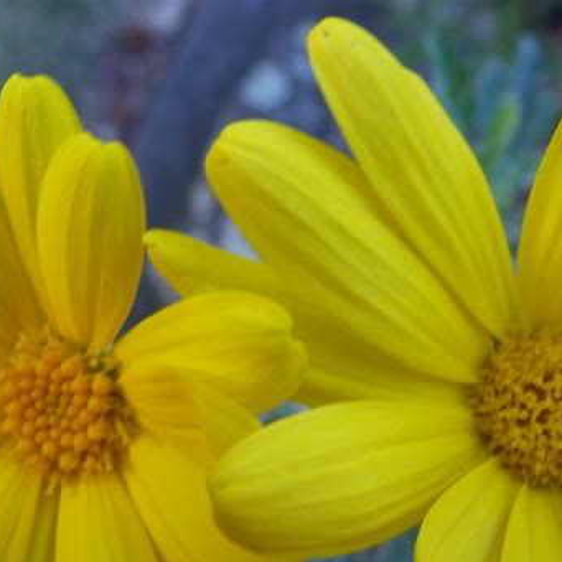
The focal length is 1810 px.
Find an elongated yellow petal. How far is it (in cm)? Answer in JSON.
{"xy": [310, 323], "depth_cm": 14.0}
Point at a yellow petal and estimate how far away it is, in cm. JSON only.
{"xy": [417, 167], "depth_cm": 13.7}
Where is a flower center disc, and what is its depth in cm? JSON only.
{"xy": [554, 406], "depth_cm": 14.5}
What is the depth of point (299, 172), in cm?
13.4
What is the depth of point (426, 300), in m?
0.14
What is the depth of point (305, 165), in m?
0.14
